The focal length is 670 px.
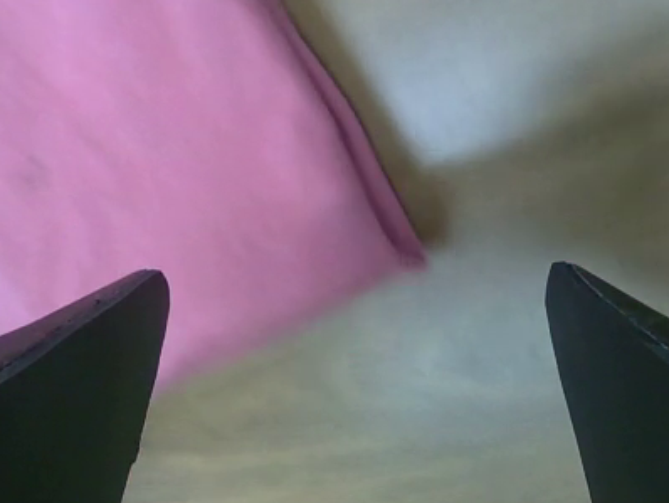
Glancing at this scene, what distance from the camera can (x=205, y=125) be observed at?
9.01 inches

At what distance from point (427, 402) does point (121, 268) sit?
0.13 meters

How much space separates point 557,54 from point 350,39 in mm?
61

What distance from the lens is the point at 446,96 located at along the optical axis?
183 mm

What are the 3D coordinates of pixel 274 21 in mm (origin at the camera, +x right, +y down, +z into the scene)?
(-19, -72, 203)

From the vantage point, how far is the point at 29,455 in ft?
0.32

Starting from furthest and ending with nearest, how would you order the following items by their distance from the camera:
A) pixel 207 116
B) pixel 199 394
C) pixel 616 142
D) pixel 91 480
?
pixel 199 394 → pixel 207 116 → pixel 616 142 → pixel 91 480

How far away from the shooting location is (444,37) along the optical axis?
0.585ft

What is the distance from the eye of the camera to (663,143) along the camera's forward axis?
0.16 metres

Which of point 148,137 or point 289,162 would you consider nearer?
point 289,162

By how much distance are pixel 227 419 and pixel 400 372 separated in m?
0.08

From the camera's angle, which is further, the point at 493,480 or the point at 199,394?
the point at 199,394

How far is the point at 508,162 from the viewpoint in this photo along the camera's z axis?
7.08 inches

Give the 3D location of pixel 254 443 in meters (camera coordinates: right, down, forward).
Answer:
(-0.030, 0.073, 0.262)

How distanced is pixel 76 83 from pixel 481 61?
0.16 metres

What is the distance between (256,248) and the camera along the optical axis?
234 millimetres

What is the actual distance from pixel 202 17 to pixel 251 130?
0.04 meters

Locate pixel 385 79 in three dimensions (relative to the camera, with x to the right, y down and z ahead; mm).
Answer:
(15, -50, 191)

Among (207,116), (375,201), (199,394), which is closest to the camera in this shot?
(375,201)

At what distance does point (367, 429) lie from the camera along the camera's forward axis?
23.2 cm

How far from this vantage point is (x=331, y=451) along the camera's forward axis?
24.3 cm

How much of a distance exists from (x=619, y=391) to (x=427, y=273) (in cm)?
10.1

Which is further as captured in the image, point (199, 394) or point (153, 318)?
point (199, 394)
